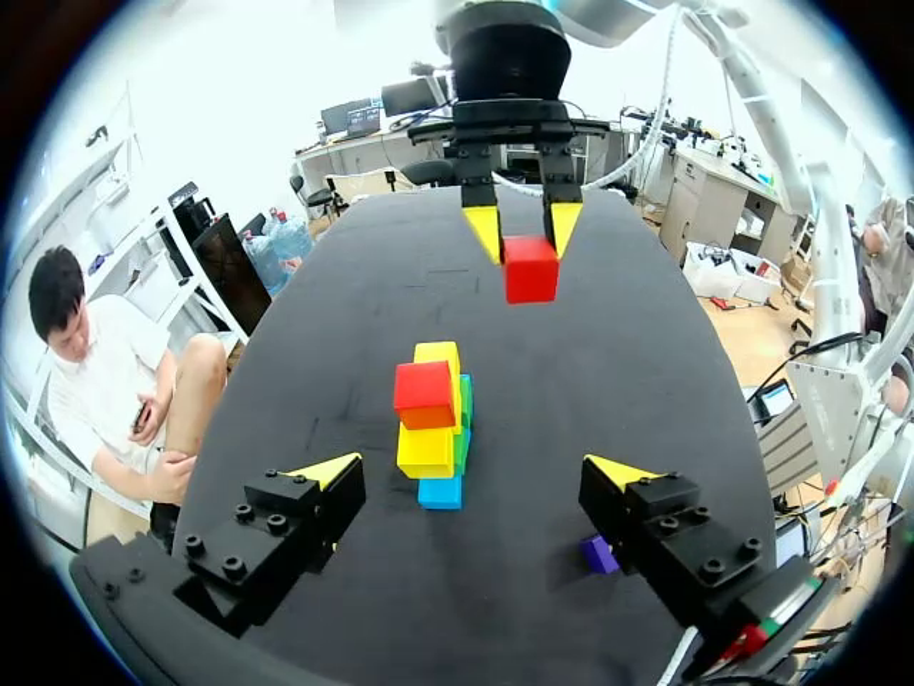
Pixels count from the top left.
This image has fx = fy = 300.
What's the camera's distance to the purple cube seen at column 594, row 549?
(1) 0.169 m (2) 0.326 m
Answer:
(1) 0.169 m
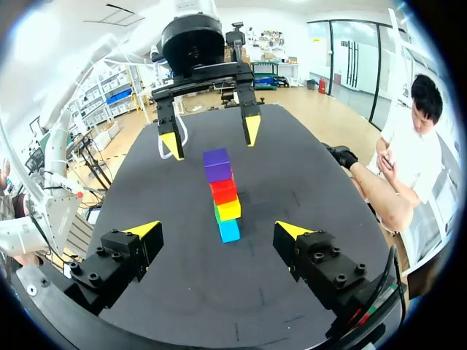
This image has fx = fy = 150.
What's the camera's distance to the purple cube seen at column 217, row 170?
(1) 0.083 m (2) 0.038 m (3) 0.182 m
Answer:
(3) 0.182 m
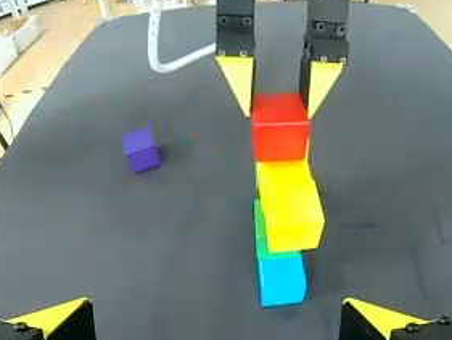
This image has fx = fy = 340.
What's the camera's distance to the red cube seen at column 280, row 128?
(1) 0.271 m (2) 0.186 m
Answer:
(2) 0.186 m
